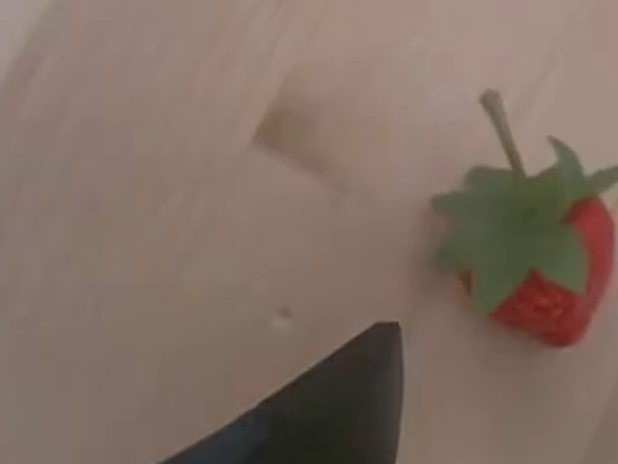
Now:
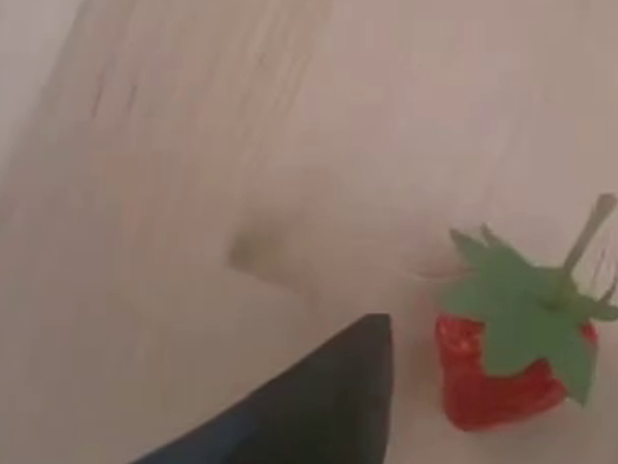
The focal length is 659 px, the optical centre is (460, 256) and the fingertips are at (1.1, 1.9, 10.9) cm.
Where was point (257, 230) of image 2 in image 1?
[291, 109]
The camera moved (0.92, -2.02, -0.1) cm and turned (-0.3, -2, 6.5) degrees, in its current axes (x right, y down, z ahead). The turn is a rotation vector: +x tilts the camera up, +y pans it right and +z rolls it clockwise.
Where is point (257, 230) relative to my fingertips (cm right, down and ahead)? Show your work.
In image 1: (291, 109)
Lens distortion: small
Corrected for the turn = (291, 109) rotated by (0.3, 2, -6.5) degrees = (300, 125)
Disparity in y = 125 − 230 = -105 px
Pixels from centre = 125 − 256 = -131 px
Depth = (focal length × move down − pixels from centre × move ahead) ÷ disparity = (659 × (-2.02) − (-131) × (-0.1)) ÷ (-105) = (-1331.18 − 13.1) ÷ (-105) = -1344.28 ÷ (-105) = 12.8 cm
Right of the camera = (x − centre x) × depth ÷ focal length = (257 − 460) × 12.8 ÷ 659 = -3.9 cm
Down from the camera = (y − centre y) × depth ÷ focal length = (230 − 256) × 12.8 ÷ 659 = -0.5 cm
From the fingertips = (right, down, depth) − fingertips = (-3.9, -0.5, 12.8) − (1.1, 1.9, 10.9) = (-5.0, -2.4, 1.9) cm
Between the fingers? no
